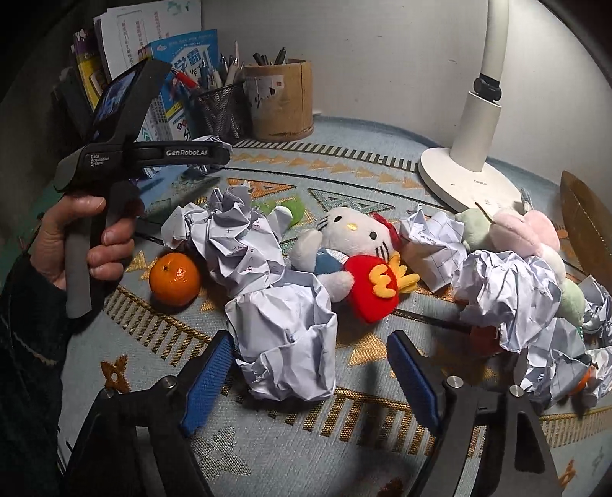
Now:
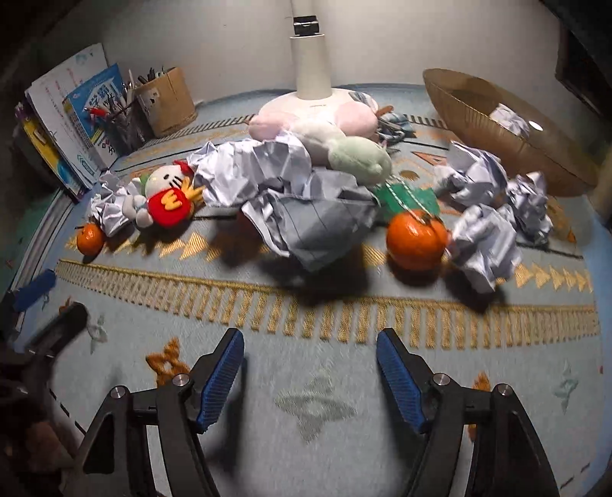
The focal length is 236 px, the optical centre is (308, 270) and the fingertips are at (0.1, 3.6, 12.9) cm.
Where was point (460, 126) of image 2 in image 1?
[590, 256]
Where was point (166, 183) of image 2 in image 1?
[371, 246]
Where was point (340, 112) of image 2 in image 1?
[536, 226]
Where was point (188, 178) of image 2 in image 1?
[398, 254]
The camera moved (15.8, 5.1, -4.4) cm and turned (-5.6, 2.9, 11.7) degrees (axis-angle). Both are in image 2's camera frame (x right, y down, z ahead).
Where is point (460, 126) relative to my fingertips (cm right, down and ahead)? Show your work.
Same point in image 1: (590, 256)
Lens distortion: too large to triangulate
Estimated depth ≈ 18.0 cm
Right of the camera ≈ 16.5 cm
Down from the camera ≈ -15.6 cm
From the fingertips = (right, down, depth) - fingertips = (16.5, -15.6, 18.0) - (0.1, 3.6, 12.9) = (16.4, -19.2, 5.1) cm
Between the fingers? no
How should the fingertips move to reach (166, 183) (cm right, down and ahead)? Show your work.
Same point in image 1: (371, 246)
Lens distortion: too large to triangulate
Estimated depth ≈ 17.9 cm
Right of the camera ≈ -13.1 cm
Down from the camera ≈ -8.0 cm
From the fingertips = (right, down, depth) - fingertips = (-13.1, -8.0, 17.9) - (0.1, 3.6, 12.9) = (-13.2, -11.6, 5.0) cm
Between the fingers? no
